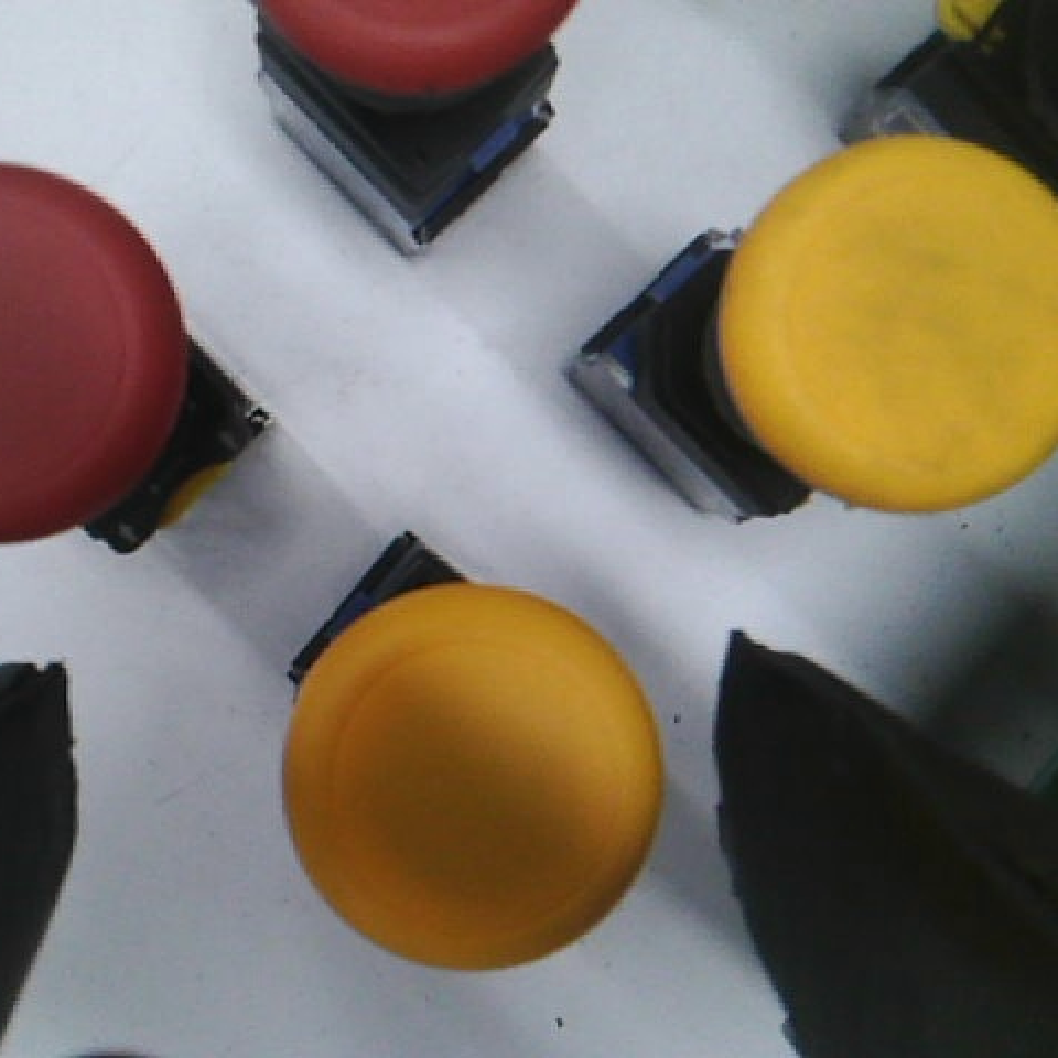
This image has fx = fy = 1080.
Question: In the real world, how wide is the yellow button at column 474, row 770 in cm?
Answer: 3.8 centimetres

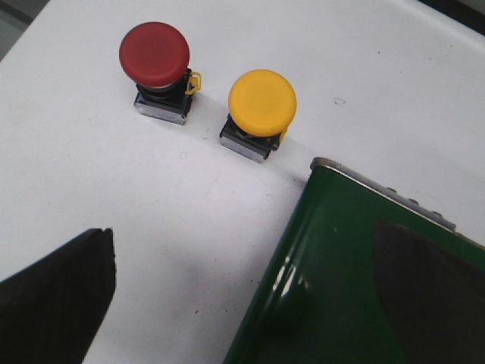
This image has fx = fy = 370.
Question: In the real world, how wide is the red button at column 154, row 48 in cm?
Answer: 3.7 centimetres

